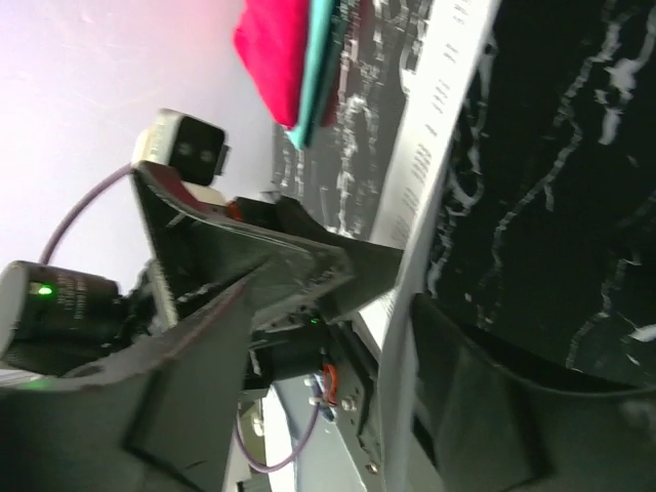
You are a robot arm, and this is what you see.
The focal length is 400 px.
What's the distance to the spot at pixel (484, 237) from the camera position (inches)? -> About 7.8 inches.
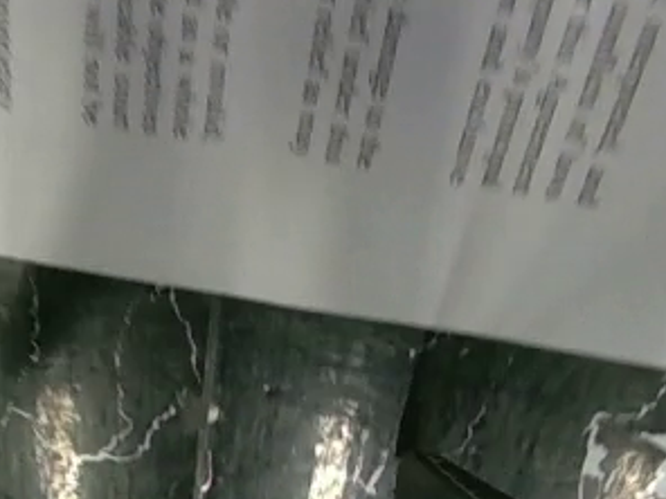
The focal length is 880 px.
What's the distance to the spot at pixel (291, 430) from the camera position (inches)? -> About 6.0 inches.
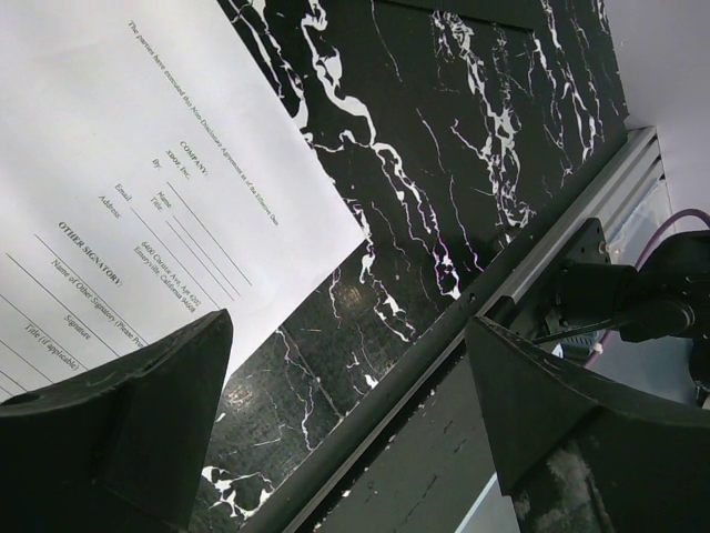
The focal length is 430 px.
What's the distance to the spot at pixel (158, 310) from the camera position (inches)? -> About 8.7 inches.
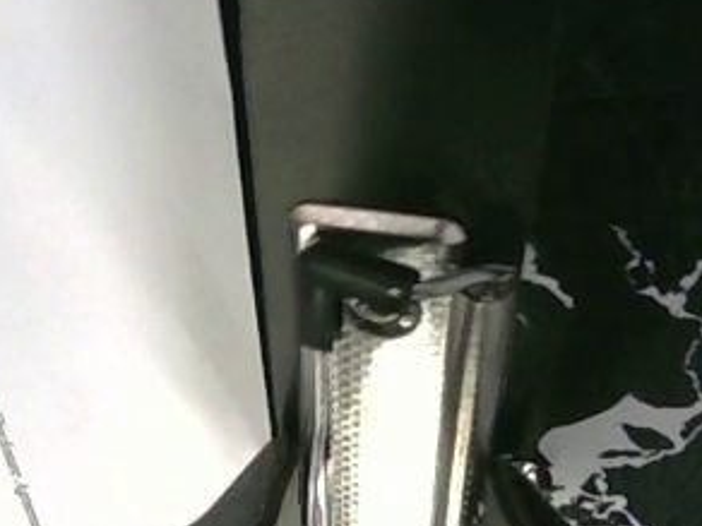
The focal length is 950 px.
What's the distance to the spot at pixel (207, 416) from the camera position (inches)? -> About 5.8 inches.
